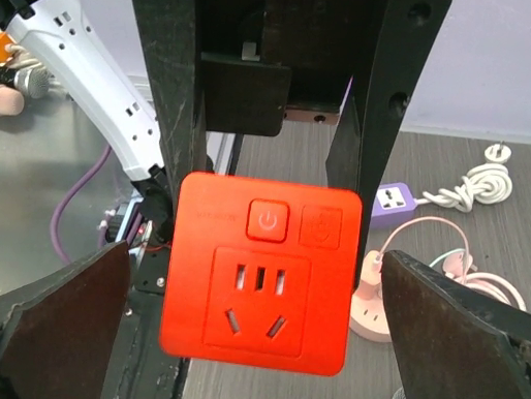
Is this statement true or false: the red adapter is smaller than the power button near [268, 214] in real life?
False
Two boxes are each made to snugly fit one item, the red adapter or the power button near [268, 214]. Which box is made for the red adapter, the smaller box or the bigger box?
The bigger box
